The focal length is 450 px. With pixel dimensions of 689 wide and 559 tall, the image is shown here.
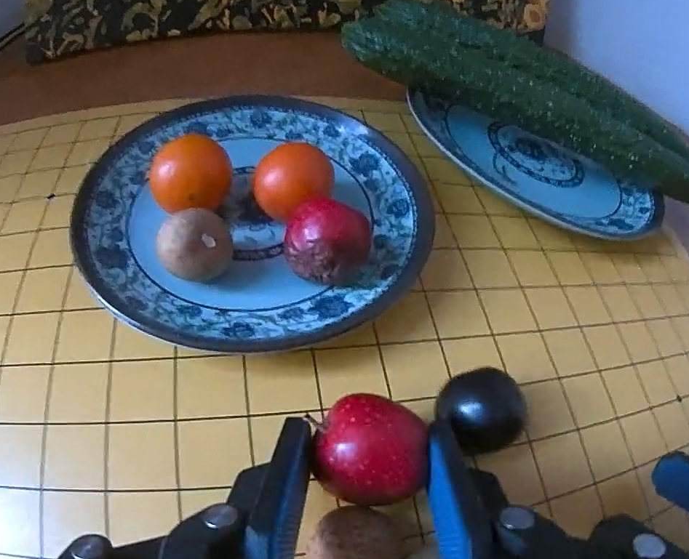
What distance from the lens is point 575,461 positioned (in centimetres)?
13.6

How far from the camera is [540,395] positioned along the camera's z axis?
0.15 meters

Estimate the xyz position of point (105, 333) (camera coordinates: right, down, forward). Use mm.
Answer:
(-85, 18, 141)

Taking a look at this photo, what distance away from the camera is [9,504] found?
97 mm

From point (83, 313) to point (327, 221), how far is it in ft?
0.32

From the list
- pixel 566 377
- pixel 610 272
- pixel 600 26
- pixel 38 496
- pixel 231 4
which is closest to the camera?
pixel 38 496

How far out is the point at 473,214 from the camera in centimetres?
21.0

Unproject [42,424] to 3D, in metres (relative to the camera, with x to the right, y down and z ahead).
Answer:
(-0.101, 0.045, 0.116)

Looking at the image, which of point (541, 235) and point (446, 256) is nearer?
point (446, 256)

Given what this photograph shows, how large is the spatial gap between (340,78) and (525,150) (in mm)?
132

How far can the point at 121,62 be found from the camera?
27.6 centimetres

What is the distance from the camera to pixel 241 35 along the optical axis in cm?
31.9

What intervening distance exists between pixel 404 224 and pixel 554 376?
3.40 inches

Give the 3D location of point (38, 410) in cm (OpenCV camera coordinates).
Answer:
(-10.4, 4.1, 11.9)

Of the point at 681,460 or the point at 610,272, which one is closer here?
the point at 681,460

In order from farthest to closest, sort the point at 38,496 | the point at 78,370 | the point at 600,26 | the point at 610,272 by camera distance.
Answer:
1. the point at 600,26
2. the point at 610,272
3. the point at 78,370
4. the point at 38,496

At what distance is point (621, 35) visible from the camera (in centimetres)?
39.0

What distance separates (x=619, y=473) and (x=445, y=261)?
0.376 feet

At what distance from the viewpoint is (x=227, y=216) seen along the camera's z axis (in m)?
0.18

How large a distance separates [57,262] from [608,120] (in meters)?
0.29

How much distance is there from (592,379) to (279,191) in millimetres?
145

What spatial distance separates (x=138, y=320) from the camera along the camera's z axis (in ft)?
0.42
